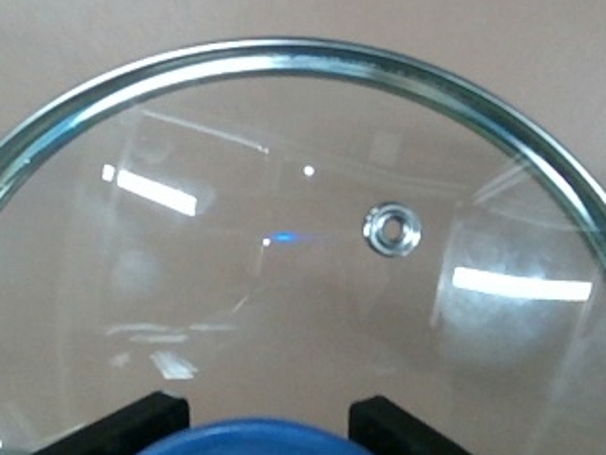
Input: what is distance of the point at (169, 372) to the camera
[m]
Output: 0.406
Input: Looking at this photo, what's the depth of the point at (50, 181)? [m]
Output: 0.373
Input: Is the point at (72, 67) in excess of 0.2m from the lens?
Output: Yes
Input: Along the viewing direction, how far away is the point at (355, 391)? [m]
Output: 0.416
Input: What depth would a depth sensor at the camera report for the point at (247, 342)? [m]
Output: 0.404
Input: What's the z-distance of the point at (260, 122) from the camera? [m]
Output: 0.363
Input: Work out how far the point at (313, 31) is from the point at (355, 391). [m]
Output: 0.200
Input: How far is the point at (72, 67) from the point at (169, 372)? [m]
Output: 0.175
